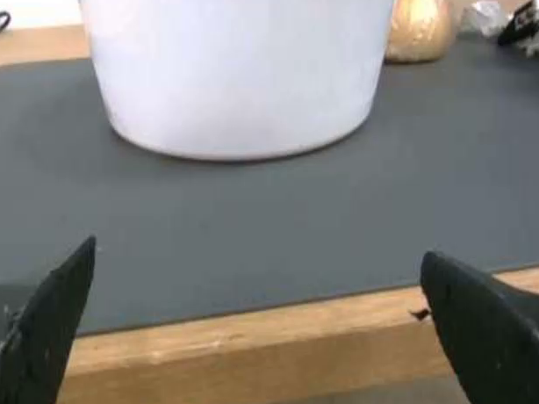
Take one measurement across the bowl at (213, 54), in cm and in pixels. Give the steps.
Physical span ≈ 17.6 cm
Endpoints: (90, 54), (384, 54)
Span in pixels = 384 - 90 = 294 px
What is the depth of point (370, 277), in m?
0.169
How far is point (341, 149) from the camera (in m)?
0.256
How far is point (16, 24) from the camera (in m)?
0.706
